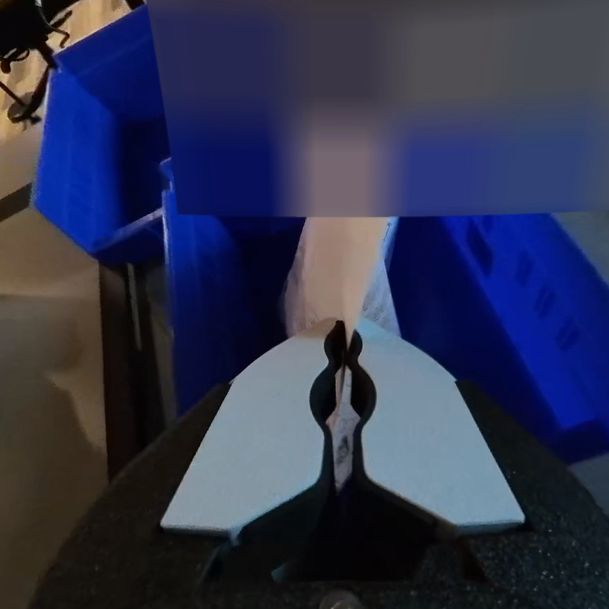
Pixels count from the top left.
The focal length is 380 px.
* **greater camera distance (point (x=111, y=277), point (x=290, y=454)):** point (x=111, y=277)
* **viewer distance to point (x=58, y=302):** 39.4 centimetres
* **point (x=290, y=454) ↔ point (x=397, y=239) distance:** 28.5 centimetres
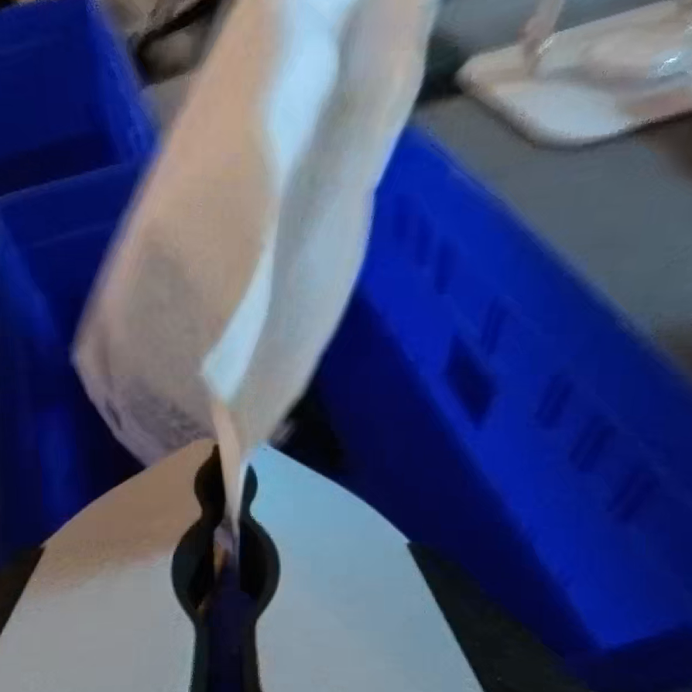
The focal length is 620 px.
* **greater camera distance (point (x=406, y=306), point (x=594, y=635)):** point (x=406, y=306)
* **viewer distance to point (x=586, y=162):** 51.0 centimetres
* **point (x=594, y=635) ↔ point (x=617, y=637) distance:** 1.3 centimetres
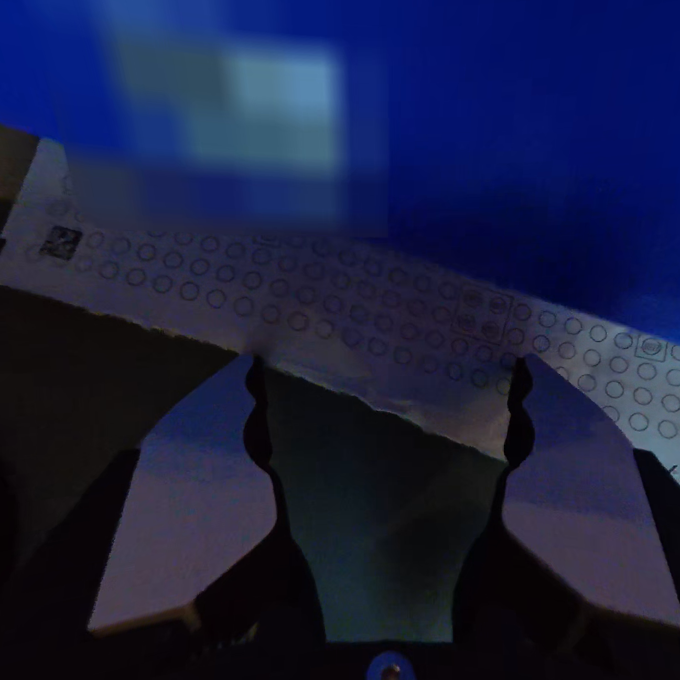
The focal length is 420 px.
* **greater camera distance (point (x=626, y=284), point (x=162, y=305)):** point (x=162, y=305)
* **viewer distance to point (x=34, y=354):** 15.6 centimetres
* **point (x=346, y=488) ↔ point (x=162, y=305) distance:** 8.8 centimetres
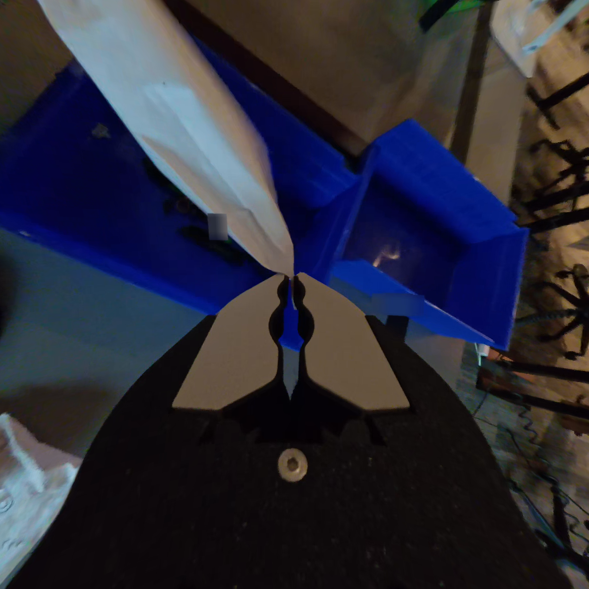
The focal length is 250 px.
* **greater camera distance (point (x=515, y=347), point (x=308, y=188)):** point (x=515, y=347)
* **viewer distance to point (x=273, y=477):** 4.8 centimetres
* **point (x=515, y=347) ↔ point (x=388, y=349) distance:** 220.2 centimetres
